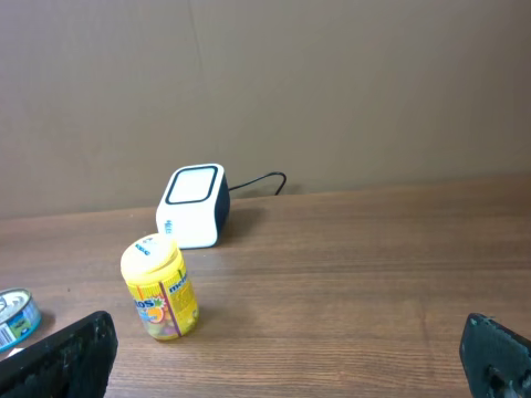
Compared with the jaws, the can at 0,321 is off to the left.
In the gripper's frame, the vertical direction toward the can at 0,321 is down.
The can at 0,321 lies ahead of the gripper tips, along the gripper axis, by 214 millimetres.
